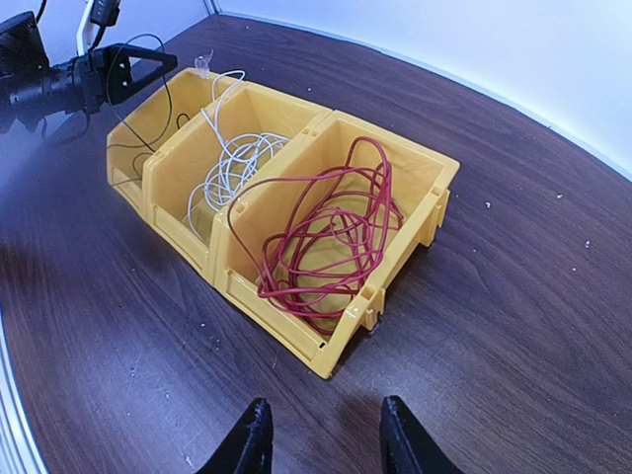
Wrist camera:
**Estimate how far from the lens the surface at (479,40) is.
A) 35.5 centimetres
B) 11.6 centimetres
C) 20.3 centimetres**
A

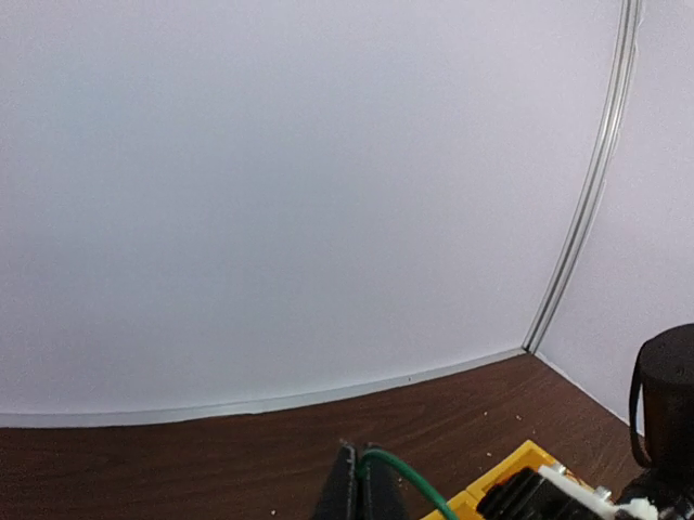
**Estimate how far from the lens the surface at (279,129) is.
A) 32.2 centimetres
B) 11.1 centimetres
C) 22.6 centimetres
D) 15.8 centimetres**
A

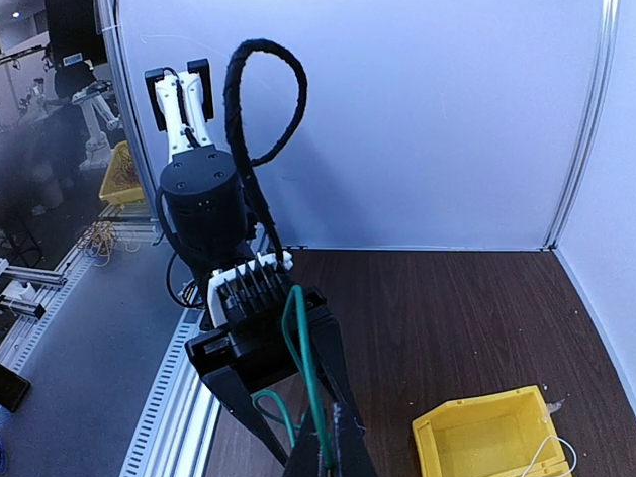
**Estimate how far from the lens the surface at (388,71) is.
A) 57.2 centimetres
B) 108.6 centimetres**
A

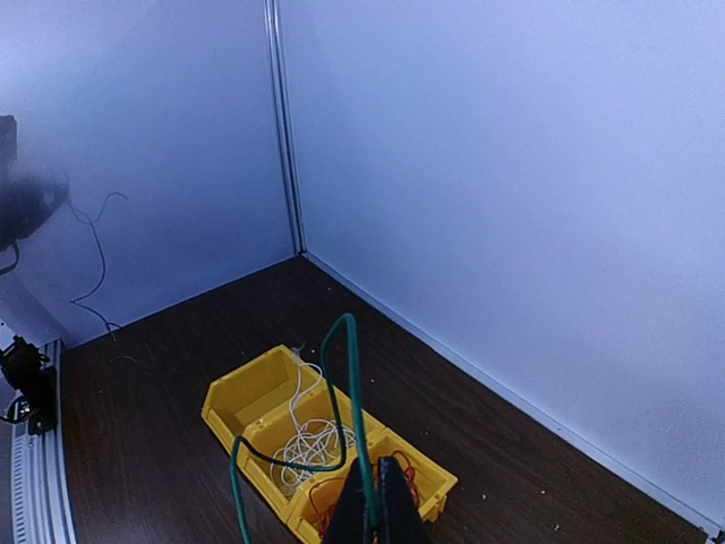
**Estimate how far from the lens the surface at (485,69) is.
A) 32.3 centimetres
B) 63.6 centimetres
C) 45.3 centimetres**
C

